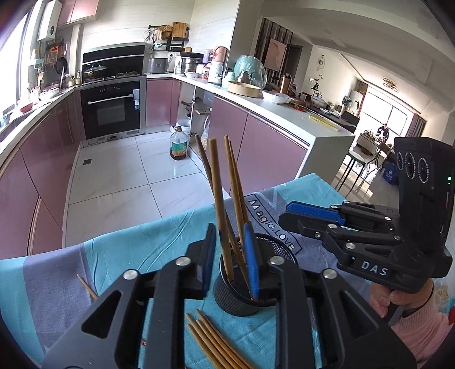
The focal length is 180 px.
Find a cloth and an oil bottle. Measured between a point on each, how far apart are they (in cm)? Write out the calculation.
Cloth: pixel (142, 247), depth ≈ 24.4 cm
Oil bottle: pixel (179, 145), depth ≈ 164.8 cm
Offset in the image plane ≈ 59.1 cm
Depth offset = 164.8 - 24.4 = 140.4 cm
Distance = √(offset in the image plane² + depth offset²) = √(59.1² + 140.4²) = 152.3 cm
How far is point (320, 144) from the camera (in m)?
0.659
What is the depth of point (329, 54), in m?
3.284
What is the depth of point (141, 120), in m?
1.915
